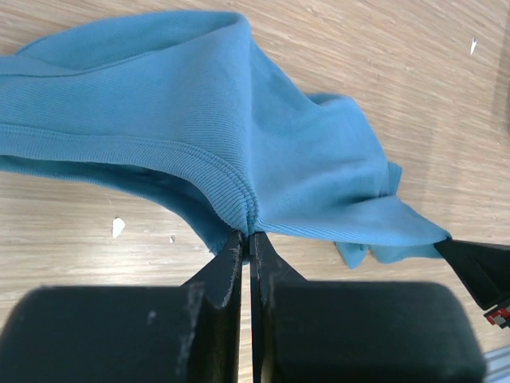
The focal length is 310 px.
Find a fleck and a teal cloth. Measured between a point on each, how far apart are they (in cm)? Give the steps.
Fleck: pixel (117, 227), depth: about 25.8 cm
Teal cloth: pixel (280, 161), depth: about 28.8 cm
Difference in the image plane: about 14.9 cm
Depth difference = 28.8 - 25.8 = 3.0 cm
Distance = sqrt(difference in the image plane^2 + depth difference^2) = sqrt(14.9^2 + 3.0^2) = 15.2 cm
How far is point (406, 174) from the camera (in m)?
0.42
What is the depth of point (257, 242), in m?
0.12
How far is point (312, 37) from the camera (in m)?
0.32
